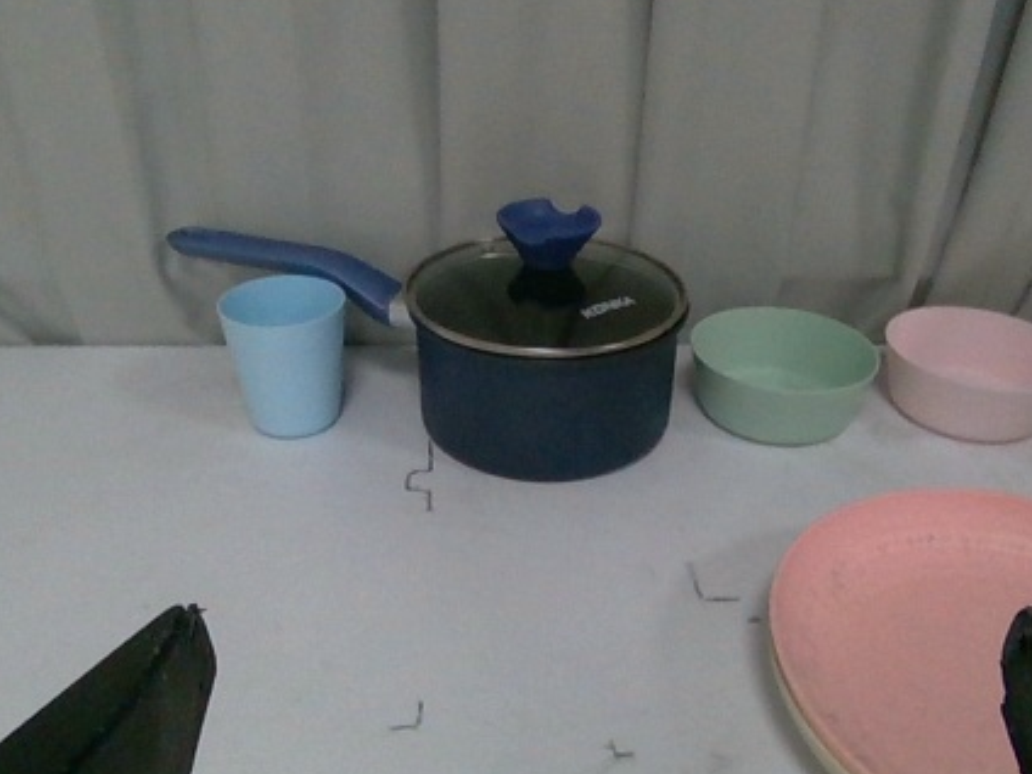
For grasp planning: is the width of the blue cup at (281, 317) less than 3.5 centimeters? Answer yes or no.
Answer: no
In the photo, is the blue cup right or left of the pot at (517, 402)?
Answer: left
Which horizontal direction in the frame leads the pot at (517, 402) to the green bowl at (804, 354)?
Answer: right
is the green bowl at (804, 354) more than 20 centimeters across
Answer yes or no.
Answer: no
With the pot at (517, 402) as the goal, is the required motion of the pink plate at (901, 590) to the left or to the right in the image?
Answer: left
